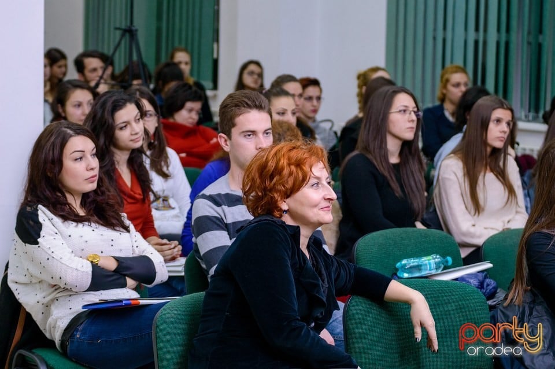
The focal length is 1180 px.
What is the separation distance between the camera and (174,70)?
30.4 ft

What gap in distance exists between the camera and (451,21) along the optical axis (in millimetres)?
10027

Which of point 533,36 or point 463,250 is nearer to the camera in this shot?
point 463,250

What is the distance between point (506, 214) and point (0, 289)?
2.91 meters

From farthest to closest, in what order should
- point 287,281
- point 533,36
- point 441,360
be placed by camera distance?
point 533,36 → point 441,360 → point 287,281

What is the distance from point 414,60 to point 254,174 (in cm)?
753

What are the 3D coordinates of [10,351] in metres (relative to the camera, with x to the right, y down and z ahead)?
(-0.83, 0.52, 3.68)

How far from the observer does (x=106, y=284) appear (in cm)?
372

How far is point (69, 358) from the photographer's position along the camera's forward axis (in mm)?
3585

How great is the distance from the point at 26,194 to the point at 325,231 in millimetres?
2000

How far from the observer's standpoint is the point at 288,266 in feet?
8.99

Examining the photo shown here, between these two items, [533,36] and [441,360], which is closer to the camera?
[441,360]

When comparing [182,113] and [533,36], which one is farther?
[533,36]

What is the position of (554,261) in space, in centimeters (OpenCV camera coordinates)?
(81, 23, 345)

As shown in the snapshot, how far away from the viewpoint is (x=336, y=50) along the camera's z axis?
418 inches

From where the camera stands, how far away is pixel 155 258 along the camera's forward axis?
13.2ft

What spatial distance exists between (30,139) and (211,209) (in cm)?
82

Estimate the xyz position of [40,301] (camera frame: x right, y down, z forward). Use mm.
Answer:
(-738, 362, 3672)

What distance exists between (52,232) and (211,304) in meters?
0.99

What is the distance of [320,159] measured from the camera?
120 inches

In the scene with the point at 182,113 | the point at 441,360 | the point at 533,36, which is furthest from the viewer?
the point at 533,36

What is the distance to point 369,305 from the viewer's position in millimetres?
3235

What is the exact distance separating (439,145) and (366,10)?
2.23 meters
